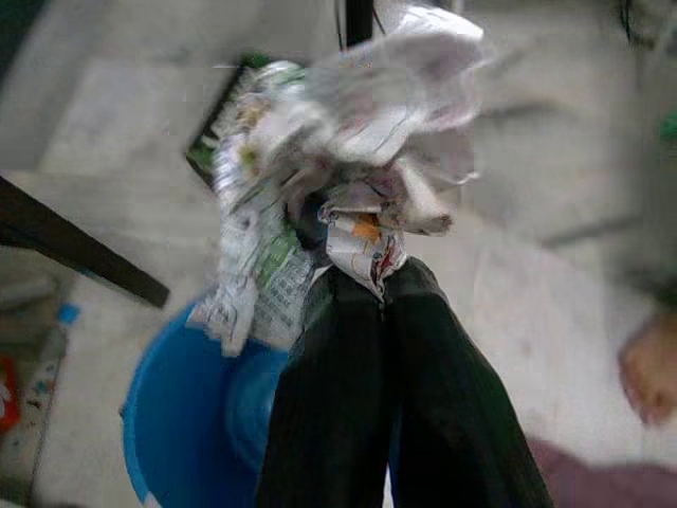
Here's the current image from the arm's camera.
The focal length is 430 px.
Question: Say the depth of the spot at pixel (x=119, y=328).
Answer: roughly 72.6 cm

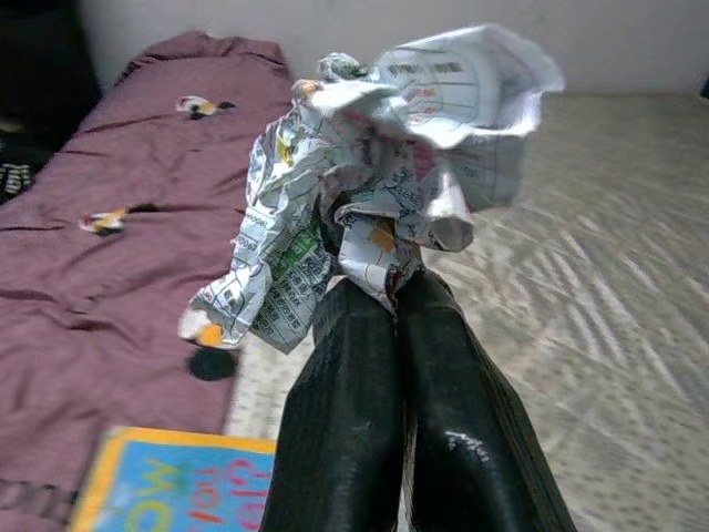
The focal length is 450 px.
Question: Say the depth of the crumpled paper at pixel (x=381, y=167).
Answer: roughly 8.9 cm

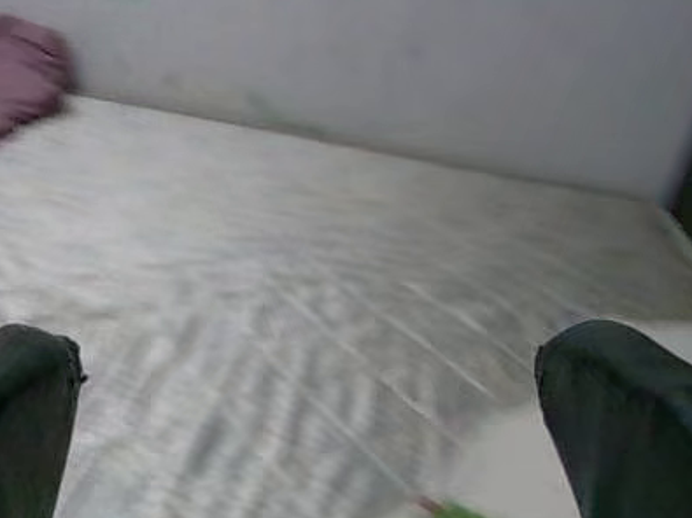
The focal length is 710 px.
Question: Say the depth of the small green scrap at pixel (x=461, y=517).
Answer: roughly 42.3 cm

